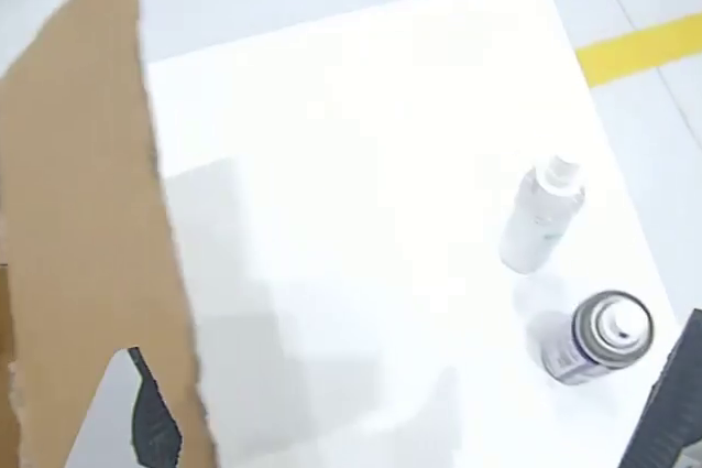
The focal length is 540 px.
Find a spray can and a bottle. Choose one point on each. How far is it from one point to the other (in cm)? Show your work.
Spray can: at (598, 336), depth ~ 28.8 cm
Bottle: at (544, 213), depth ~ 31.4 cm
Difference in the image plane ~ 7.4 cm
Depth difference = 31.4 - 28.8 = 2.6 cm
Distance = sqrt(difference in the image plane**2 + depth difference**2) = sqrt(7.4**2 + 2.6**2) = 7.8 cm
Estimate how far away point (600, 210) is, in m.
0.402
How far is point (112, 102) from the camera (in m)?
0.199
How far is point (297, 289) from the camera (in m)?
0.393
